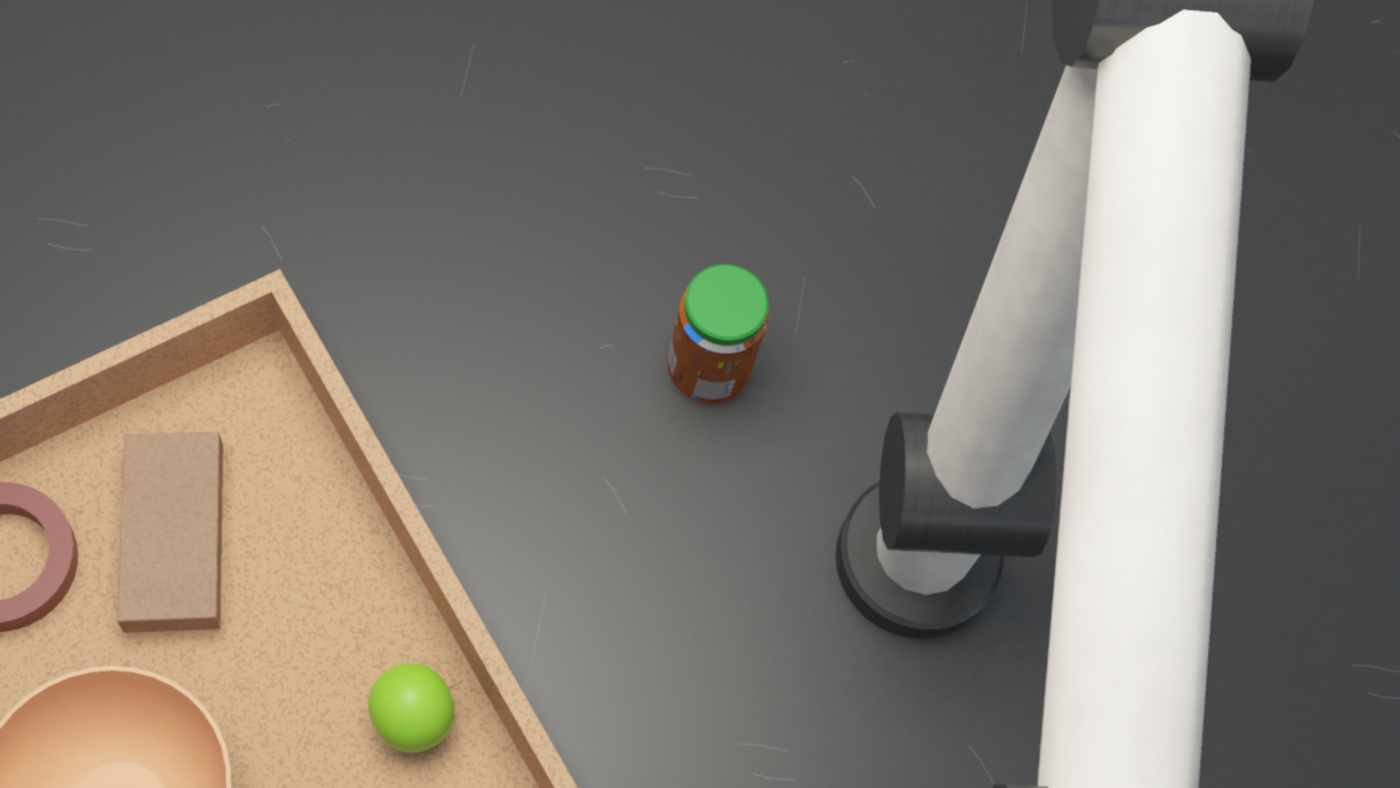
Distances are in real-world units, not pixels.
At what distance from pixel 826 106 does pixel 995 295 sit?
56.6 centimetres

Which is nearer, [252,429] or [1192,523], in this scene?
[1192,523]

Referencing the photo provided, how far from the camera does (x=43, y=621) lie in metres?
1.531

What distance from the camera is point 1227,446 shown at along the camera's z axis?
66.79 inches

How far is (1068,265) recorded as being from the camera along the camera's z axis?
1.187 metres

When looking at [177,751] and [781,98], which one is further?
[781,98]

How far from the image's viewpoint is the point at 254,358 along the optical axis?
5.349 feet

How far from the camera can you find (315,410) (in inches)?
63.74

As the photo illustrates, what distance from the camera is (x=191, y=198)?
5.519 ft

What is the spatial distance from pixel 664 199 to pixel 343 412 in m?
0.352

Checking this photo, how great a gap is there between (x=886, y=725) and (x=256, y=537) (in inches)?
19.96

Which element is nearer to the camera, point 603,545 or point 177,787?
point 177,787

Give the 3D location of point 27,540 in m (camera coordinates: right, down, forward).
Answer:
(-0.512, 0.112, 1.553)

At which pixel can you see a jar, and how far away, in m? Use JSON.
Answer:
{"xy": [718, 333], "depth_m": 1.545}

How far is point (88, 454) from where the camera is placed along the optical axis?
158.5 centimetres

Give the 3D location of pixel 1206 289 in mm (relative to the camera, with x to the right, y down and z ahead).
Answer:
(245, -50, 985)

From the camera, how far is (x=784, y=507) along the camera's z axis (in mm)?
1633
